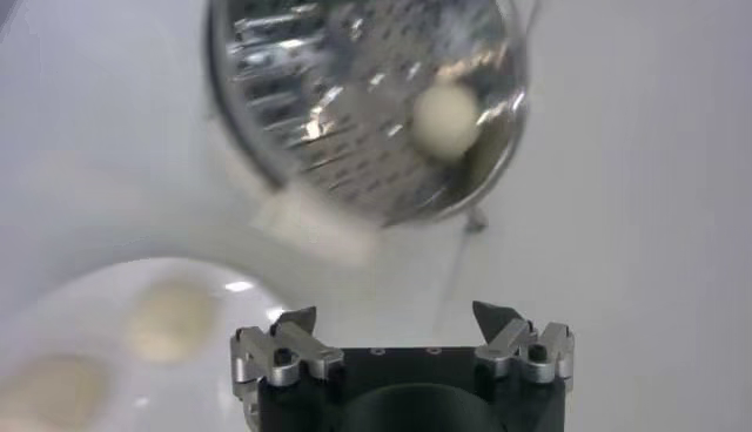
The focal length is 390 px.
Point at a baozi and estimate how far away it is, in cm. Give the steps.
Pixel: (445, 114)
Endpoints: (445, 83), (445, 159)
Span in pixels = 159 − 83 = 76 px
Actual span ≈ 7.8 cm
Distance = focal length × actual span / span in pixels = 390 × 7.8 / 76 = 40.0 cm
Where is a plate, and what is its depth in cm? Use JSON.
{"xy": [106, 294], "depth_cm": 37.8}
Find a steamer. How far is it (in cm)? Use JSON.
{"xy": [342, 95], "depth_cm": 36.9}
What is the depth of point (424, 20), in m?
0.405
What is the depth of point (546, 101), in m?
0.617
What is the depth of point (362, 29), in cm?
37.9
